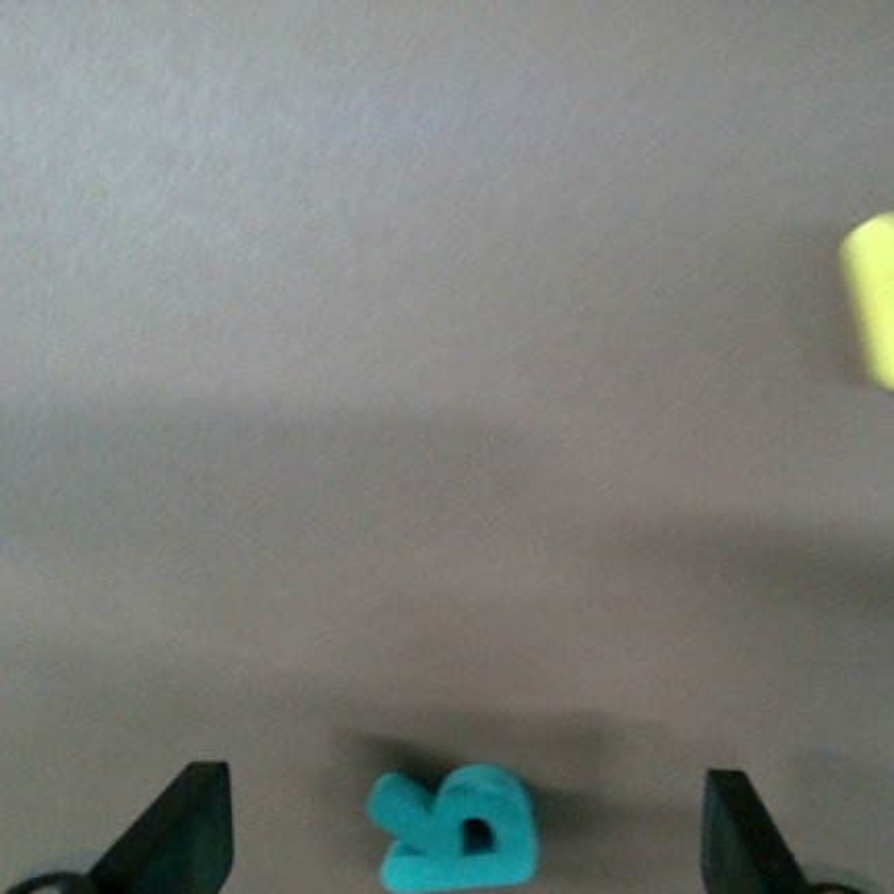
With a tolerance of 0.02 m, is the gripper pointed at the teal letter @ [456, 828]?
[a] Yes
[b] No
[a]
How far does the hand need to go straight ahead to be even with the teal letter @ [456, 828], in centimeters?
0.7 cm
